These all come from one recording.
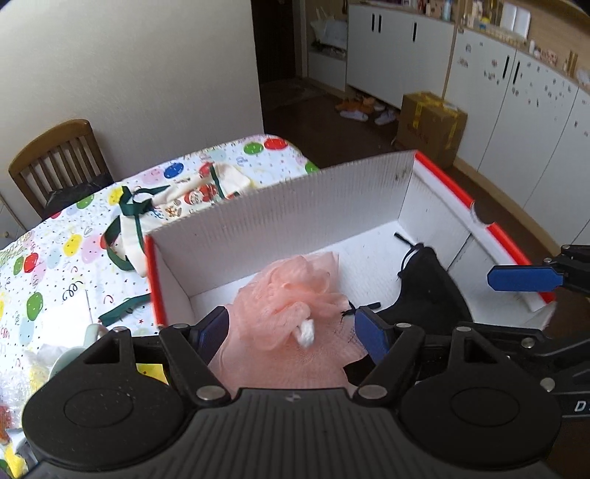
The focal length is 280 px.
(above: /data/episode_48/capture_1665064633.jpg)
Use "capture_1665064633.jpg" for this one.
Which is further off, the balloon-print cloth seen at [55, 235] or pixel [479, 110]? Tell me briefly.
Looks like pixel [479, 110].
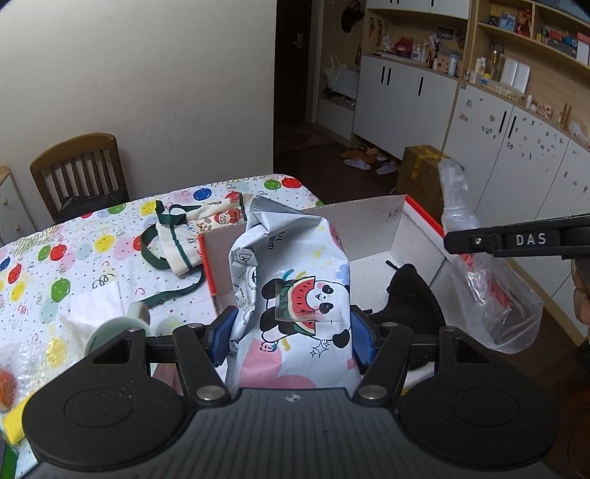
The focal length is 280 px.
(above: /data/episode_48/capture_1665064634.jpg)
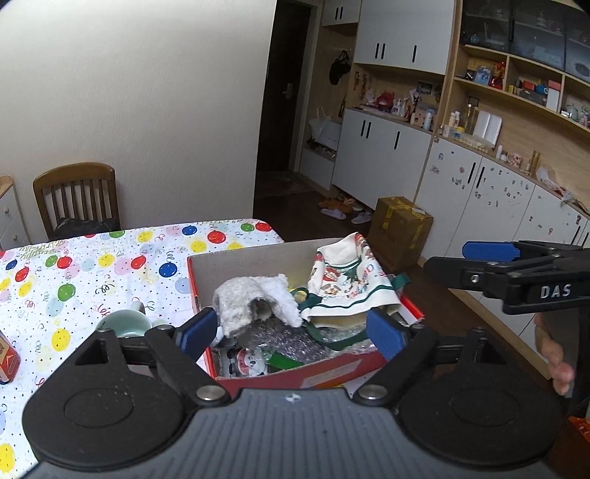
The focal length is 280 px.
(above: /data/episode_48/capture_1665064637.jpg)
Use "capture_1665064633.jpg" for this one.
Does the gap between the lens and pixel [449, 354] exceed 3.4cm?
yes
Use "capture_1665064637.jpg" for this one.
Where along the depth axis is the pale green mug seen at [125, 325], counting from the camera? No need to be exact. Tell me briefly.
Somewhere near 30cm.
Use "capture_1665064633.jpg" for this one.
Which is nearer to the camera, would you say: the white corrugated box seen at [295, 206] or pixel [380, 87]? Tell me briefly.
the white corrugated box seen at [295, 206]
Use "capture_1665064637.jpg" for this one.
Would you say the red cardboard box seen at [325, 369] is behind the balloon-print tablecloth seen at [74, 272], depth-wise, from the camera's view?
no
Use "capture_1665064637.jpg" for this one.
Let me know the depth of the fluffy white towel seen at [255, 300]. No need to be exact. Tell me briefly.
Depth: 28cm.
